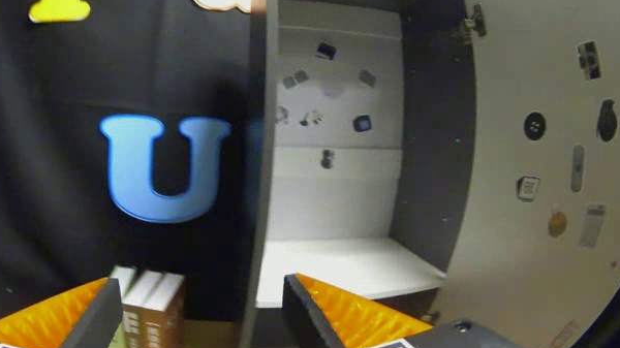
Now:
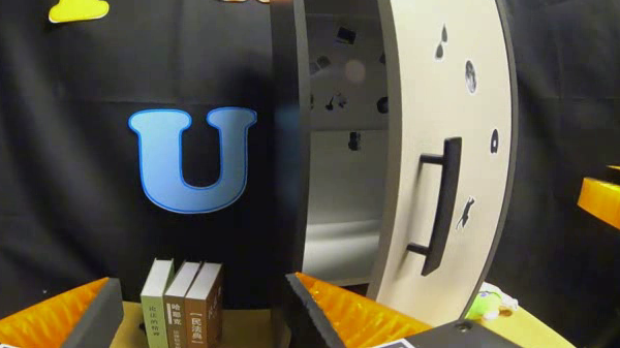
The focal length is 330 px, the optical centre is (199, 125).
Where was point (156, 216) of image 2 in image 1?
[122, 222]
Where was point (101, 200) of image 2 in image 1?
[69, 203]
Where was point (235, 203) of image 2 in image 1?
[203, 215]
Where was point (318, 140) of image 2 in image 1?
[284, 156]
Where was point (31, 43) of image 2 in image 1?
[10, 41]
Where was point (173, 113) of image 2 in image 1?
[145, 119]
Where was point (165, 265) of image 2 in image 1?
[126, 273]
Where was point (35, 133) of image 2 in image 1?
[7, 132]
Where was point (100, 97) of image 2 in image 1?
[74, 99]
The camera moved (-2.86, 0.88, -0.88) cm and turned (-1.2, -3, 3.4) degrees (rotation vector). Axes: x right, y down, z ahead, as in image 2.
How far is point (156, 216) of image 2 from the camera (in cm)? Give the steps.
Same point in image 1: (122, 222)
Lens distortion: too large to triangulate
Depth ≈ 86.1 cm
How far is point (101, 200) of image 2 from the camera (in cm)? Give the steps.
Same point in image 1: (69, 203)
Lens distortion: too large to triangulate
Depth ≈ 85.3 cm
